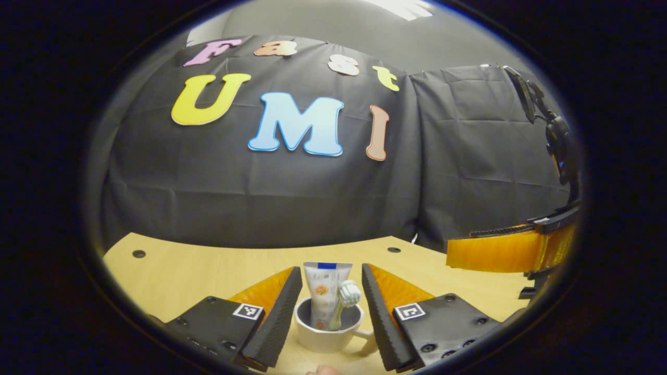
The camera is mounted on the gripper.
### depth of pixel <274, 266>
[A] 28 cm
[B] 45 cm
B

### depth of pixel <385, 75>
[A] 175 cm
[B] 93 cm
B

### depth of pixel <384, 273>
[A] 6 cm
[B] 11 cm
B

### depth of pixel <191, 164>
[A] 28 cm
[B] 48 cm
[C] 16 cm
B

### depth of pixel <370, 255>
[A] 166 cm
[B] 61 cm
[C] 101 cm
B

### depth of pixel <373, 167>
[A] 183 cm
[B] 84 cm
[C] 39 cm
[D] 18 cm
B

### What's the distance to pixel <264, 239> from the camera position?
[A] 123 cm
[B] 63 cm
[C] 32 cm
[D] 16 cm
B

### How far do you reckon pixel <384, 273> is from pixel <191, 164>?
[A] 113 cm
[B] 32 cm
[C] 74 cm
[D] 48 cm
C

